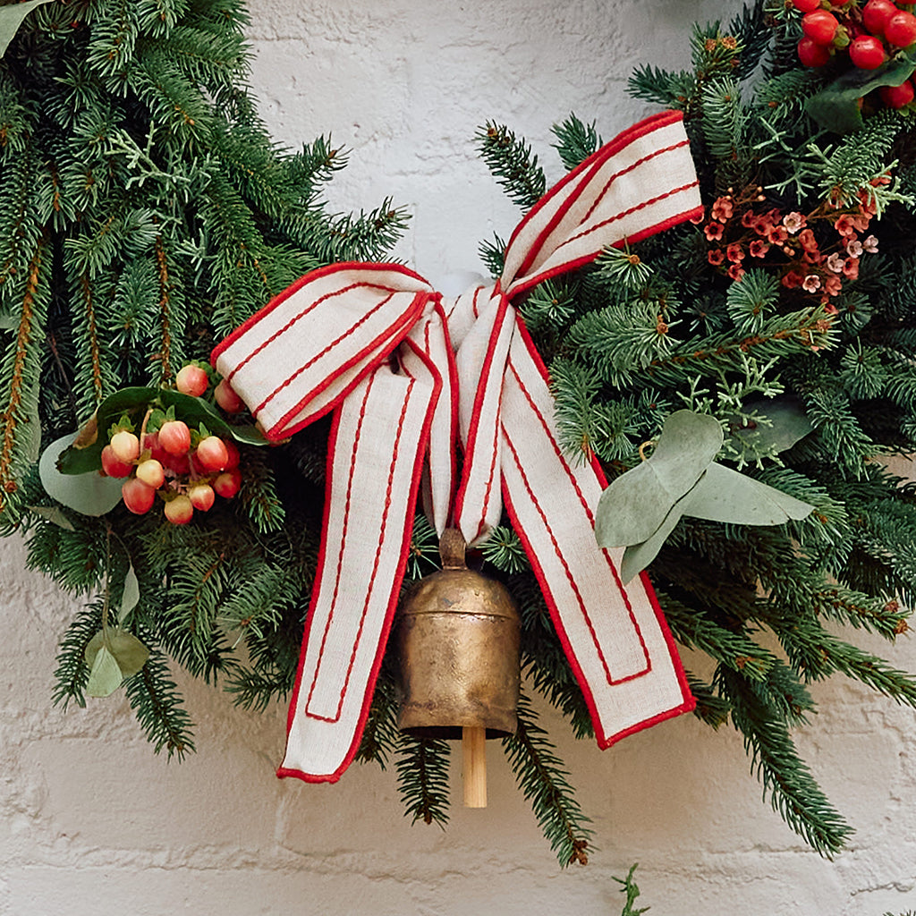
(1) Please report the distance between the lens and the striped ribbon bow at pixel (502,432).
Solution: 28.2 in from the camera.
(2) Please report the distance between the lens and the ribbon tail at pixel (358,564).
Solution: 27.3 in from the camera.
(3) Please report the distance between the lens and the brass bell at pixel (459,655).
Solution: 26.7 in from the camera.
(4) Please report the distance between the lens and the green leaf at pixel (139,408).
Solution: 26.5 in from the camera.
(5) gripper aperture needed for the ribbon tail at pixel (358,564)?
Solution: Looks like 1.4 in.
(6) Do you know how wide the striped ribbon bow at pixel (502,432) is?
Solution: About 6.7 in, judging by the image.
